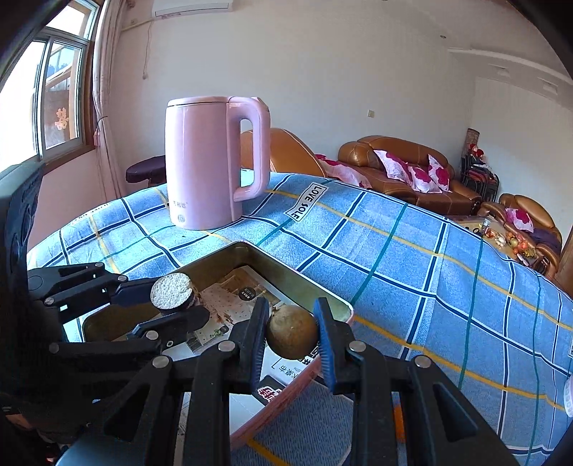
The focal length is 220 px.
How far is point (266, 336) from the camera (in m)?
0.099
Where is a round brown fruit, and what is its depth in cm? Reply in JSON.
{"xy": [292, 332], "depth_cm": 9.4}
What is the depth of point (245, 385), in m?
0.066
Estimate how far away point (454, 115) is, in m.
2.416
